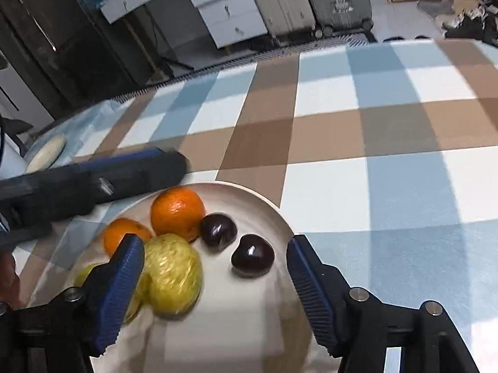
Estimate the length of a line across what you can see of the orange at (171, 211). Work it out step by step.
Actual size: about 3.8 cm
Endpoints: (150, 207), (204, 217)
Size in the image = sqrt((204 - 150)^2 + (217 - 207)^2) = 55 px
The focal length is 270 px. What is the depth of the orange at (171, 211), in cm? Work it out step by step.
Depth = focal length * actual size / size in the image = 270 * 3.8 / 55 = 18.7 cm
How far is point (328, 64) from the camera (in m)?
0.299
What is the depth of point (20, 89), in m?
2.361
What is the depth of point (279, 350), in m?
0.121
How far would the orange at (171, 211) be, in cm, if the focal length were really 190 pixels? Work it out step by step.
Depth = focal length * actual size / size in the image = 190 * 3.8 / 55 = 13.1 cm
